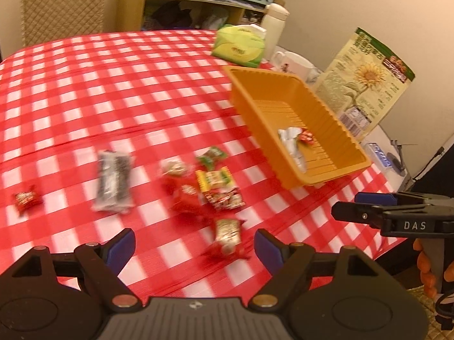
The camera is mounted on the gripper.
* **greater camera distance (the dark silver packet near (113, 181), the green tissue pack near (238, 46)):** The green tissue pack.
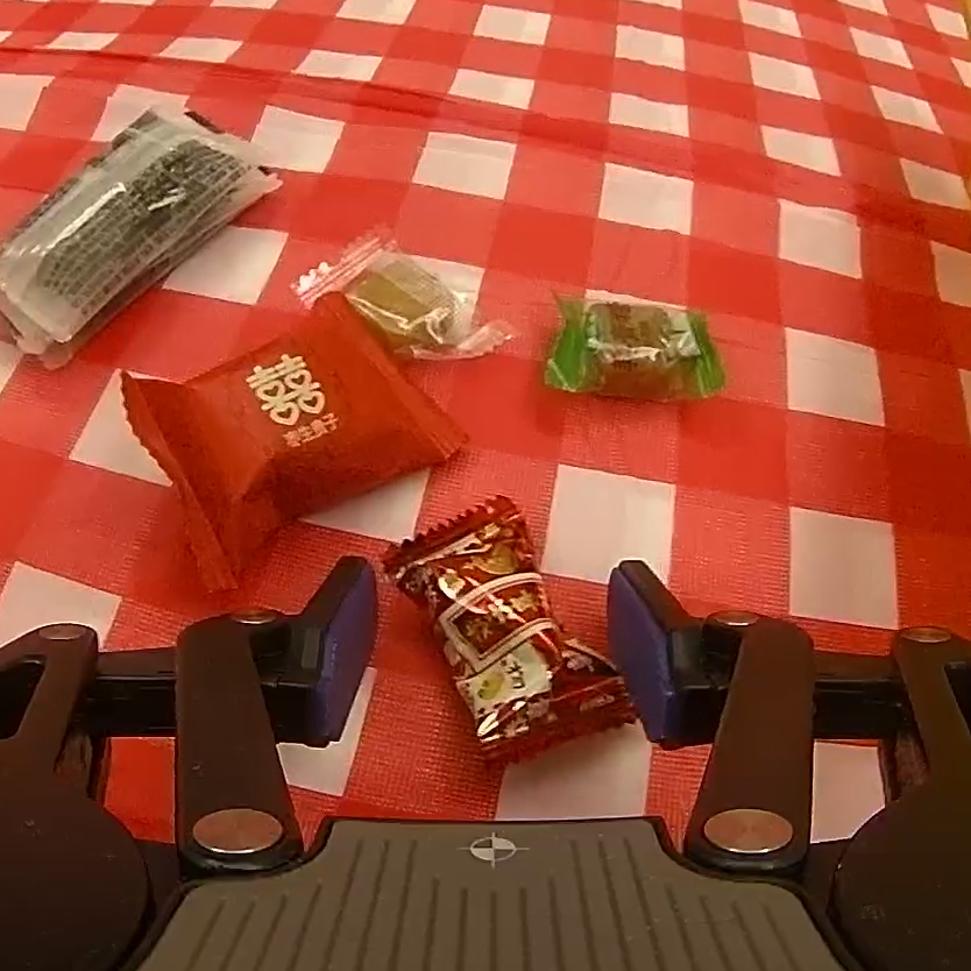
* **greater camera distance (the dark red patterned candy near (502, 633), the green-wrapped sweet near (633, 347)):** The green-wrapped sweet.
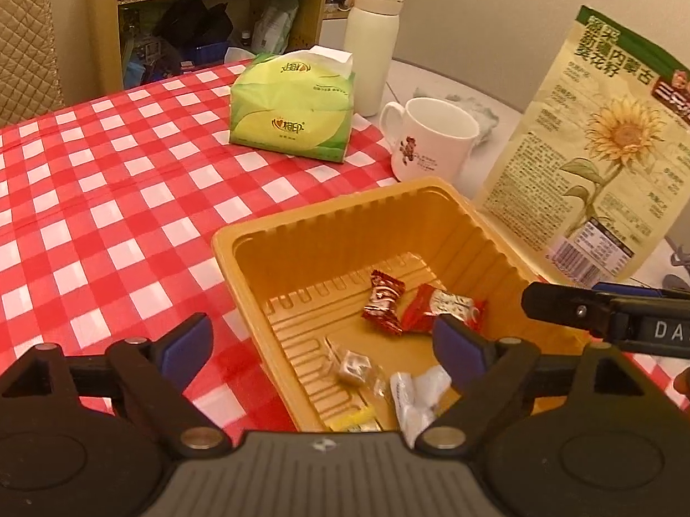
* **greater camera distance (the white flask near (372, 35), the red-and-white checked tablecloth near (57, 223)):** The white flask.
